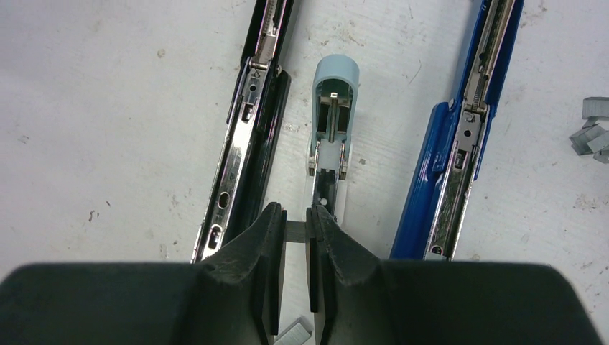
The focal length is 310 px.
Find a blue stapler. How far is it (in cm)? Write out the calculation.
Location: (455, 139)
Edge pixels: (429, 120), (487, 137)
Apparent span = √((487 − 429)² + (137 − 120)²) = 60 px
Physical span ≈ 3.6 cm
Distance = focal length × physical span / apparent span = 310 × 3.6 / 60 = 18.6 cm
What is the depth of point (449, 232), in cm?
17.3
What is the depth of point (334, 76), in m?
0.14
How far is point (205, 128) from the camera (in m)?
0.22
